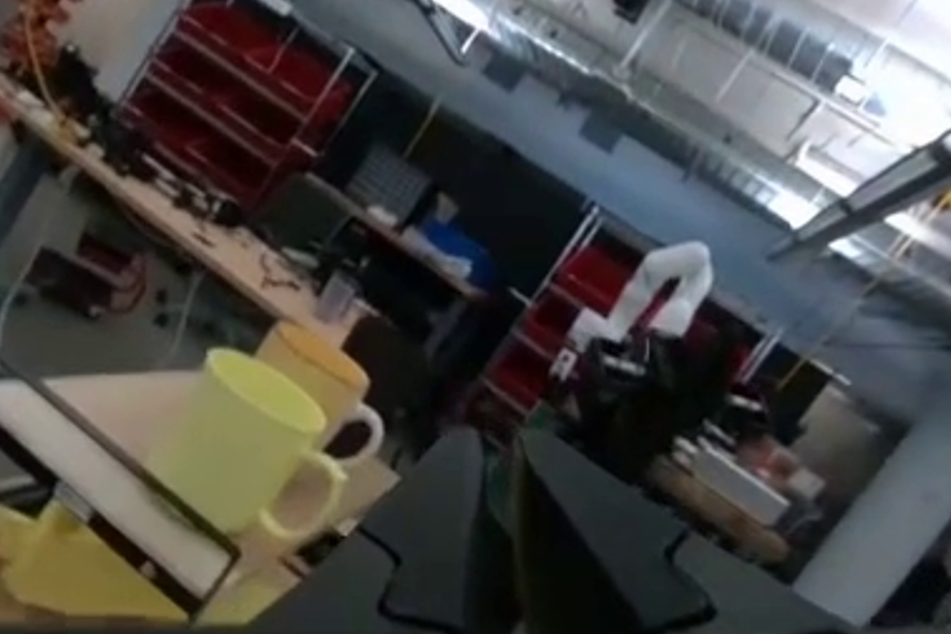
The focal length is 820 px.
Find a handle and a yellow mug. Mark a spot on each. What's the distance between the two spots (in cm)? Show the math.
Handle: pixel (285, 534), depth ≈ 50.8 cm
Yellow mug: pixel (235, 449), depth ≈ 48.0 cm
Difference in the image plane ≈ 6.2 cm
Depth difference = 50.8 - 48.0 = 2.8 cm
Total distance = √(difference in the image plane² + depth difference²) = √(6.2² + 2.8²) = 6.8 cm
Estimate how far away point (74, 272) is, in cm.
350.5
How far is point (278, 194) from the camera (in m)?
4.518
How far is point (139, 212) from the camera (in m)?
2.369
